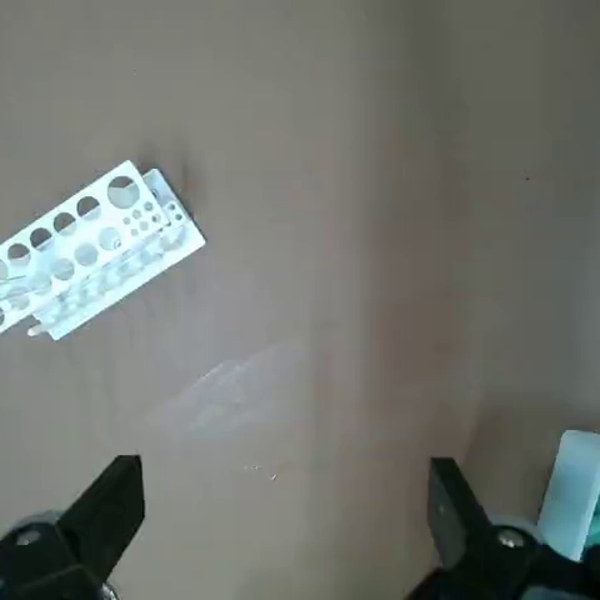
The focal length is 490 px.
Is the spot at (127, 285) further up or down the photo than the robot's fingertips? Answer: up
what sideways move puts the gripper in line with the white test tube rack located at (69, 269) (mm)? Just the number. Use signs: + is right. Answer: -235
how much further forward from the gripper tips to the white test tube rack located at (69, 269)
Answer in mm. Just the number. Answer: 317
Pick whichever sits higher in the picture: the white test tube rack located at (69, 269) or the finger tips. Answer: the white test tube rack located at (69, 269)
